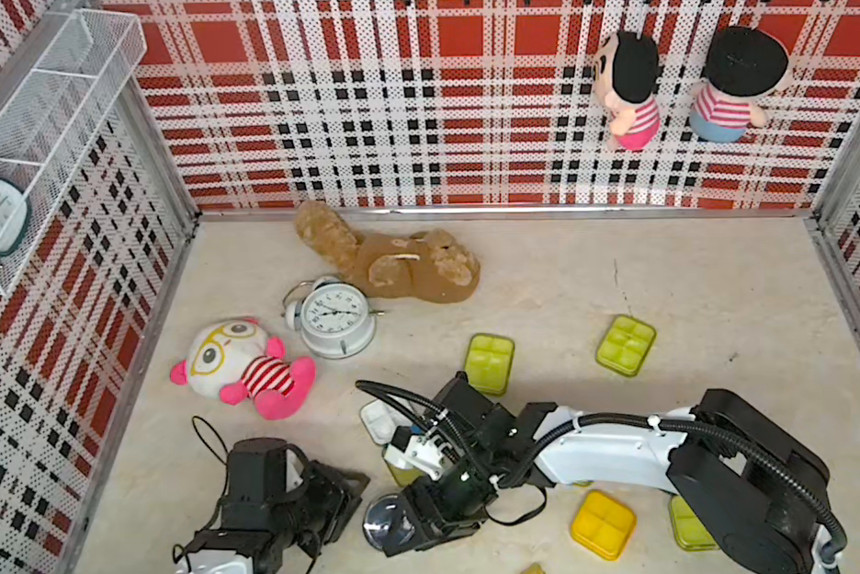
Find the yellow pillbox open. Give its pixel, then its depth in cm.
(603, 526), 86.5 cm
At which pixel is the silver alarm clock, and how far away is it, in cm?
(333, 317), 104.5 cm
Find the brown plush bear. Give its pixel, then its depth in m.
(428, 266), 1.035 m
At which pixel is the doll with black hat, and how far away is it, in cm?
(743, 64), 94.6 cm
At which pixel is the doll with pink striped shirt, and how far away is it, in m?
(628, 79), 0.973 m
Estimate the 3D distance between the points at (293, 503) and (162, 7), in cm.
71.6
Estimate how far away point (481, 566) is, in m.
0.845
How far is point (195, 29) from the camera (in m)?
0.998
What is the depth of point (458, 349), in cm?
105.1
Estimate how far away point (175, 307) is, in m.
1.118
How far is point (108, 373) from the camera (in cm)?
103.1
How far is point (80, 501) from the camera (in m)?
0.947
